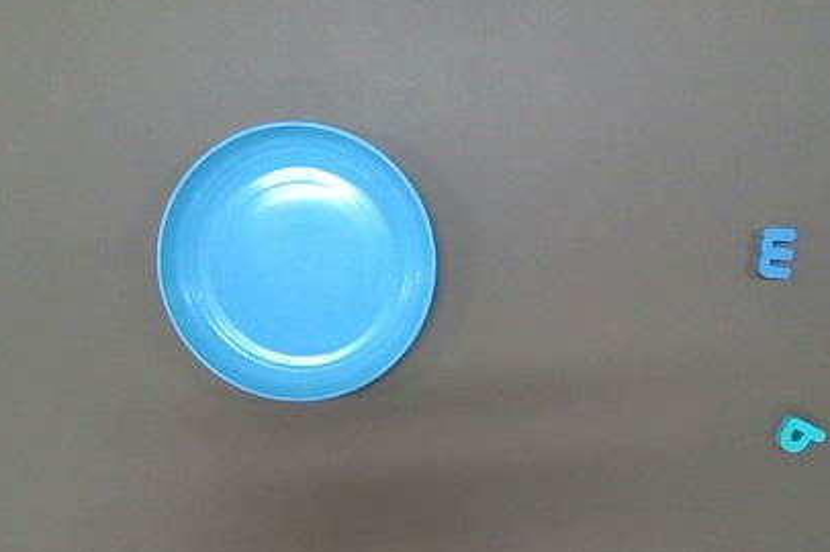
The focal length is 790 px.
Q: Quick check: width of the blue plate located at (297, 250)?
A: 7.7 inches
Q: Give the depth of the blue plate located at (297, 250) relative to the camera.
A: 22.7 inches
